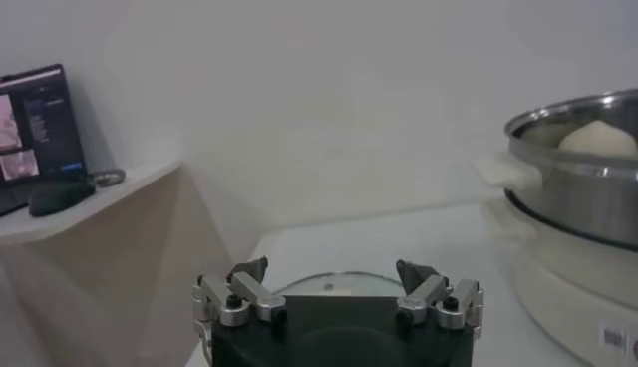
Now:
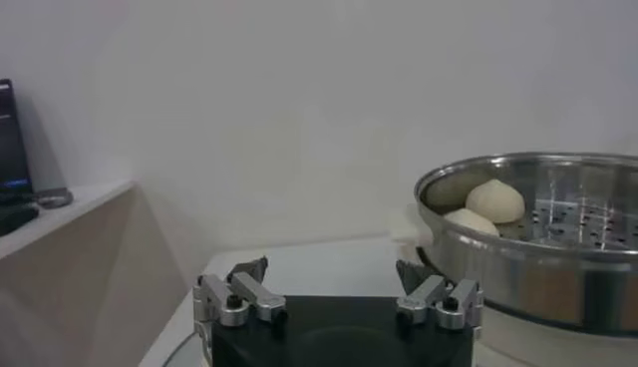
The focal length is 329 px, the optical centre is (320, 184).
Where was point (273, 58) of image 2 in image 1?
[320, 19]
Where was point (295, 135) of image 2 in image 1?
[345, 101]
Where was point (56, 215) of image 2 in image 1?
[110, 191]
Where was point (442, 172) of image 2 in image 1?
[534, 115]
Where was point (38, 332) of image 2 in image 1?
[97, 315]
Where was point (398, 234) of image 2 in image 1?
[495, 179]
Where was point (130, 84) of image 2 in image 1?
[174, 59]
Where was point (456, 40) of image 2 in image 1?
out of view
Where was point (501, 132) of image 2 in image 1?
[583, 82]
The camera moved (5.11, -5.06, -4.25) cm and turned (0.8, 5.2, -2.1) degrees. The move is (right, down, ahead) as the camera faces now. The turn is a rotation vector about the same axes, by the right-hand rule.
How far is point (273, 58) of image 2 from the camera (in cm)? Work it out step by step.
In image 1: (320, 19)
Lens distortion: small
Corrected for the turn = (320, 19) rotated by (-0.8, -5.2, 2.1) degrees = (296, 24)
Parallax in y = 24 - 58 = -34 px
Pixels from centre = 24 - 184 = -160 px
Depth = (focal length * move down - pixels from centre * move ahead) / parallax = (329 * (-5.06) - (-160) * (-4.25)) / (-34) = (-1664.74 - 680) / (-34) = -2344.74 / (-34) = 69.0 cm
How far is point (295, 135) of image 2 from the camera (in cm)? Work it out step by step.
In image 1: (345, 101)
Lens distortion: small
Corrected for the turn = (345, 101) rotated by (-0.8, -5.2, 2.1) degrees = (318, 107)
Parallax in y = 107 - 135 = -28 px
Pixels from centre = 107 - 184 = -77 px
Depth = (focal length * move down - pixels from centre * move ahead) / parallax = (329 * (-5.06) - (-77) * (-4.25)) / (-28) = (-1664.74 - 327.25) / (-28) = -1991.99 / (-28) = 71.1 cm
